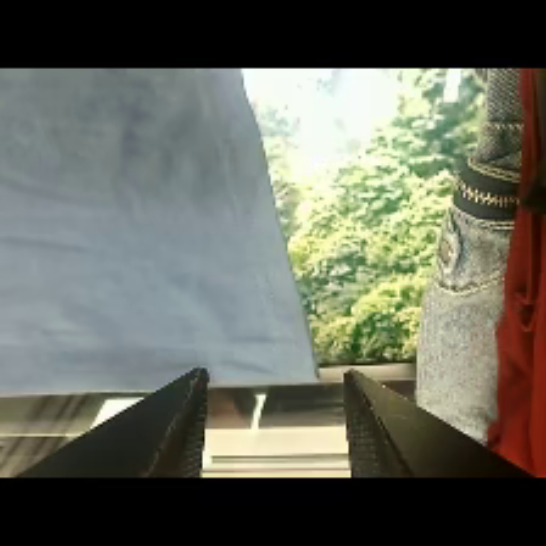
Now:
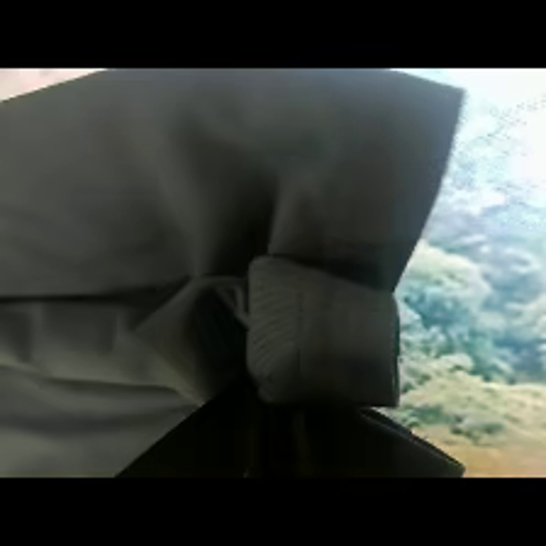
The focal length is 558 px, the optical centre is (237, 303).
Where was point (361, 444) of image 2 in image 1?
on the gripper
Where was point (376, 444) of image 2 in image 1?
on the gripper
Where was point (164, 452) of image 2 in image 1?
on the gripper
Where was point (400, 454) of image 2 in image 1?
on the gripper
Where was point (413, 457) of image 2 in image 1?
on the gripper
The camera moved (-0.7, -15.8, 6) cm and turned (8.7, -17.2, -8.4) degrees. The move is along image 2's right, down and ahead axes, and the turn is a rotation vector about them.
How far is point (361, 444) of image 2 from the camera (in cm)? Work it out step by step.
In image 1: it moves with the camera, so can't triangulate
Depth ~ 11.1 cm
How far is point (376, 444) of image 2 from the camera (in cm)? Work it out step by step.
In image 1: it moves with the camera, so can't triangulate
Depth ~ 11.1 cm
